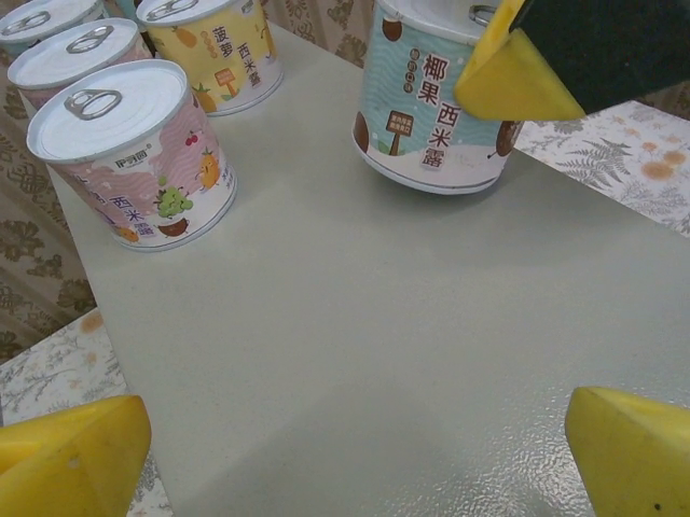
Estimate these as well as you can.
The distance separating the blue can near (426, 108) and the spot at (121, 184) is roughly thirteen centimetres.
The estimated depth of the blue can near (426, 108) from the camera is sixteen centimetres.
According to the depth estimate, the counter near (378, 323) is seventeen centimetres from the camera.
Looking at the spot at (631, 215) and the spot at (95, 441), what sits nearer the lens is the spot at (95, 441).
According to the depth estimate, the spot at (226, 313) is eighteen centimetres from the camera.
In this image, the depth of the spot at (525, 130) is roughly seventy-four centimetres.
